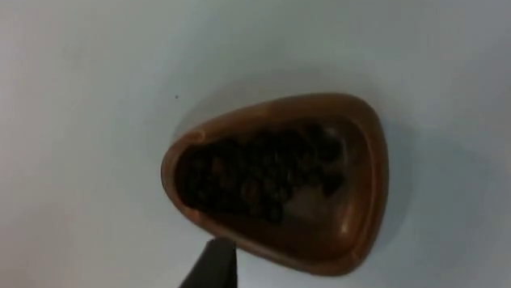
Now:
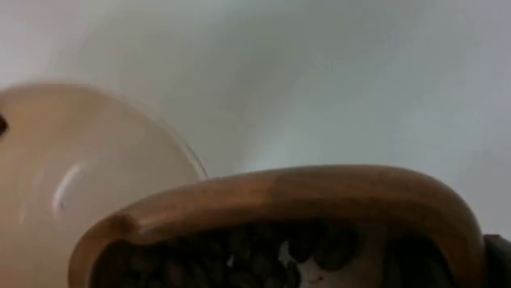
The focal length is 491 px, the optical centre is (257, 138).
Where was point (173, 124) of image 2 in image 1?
out of view
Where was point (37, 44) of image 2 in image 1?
out of view
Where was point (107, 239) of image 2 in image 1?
on the gripper
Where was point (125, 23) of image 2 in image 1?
out of view
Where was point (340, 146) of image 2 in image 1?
out of view
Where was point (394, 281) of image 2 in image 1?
on the gripper
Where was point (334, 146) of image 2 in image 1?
out of view
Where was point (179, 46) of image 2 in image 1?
out of view
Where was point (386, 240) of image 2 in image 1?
on the gripper
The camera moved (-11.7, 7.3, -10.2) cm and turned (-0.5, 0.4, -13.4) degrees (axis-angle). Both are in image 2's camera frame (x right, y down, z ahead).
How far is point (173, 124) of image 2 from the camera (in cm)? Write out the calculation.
Match in image 1: out of view, so can't triangulate
Depth ≈ 33.4 cm
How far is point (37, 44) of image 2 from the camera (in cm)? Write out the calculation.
Match in image 1: out of view, so can't triangulate
Depth ≈ 33.1 cm
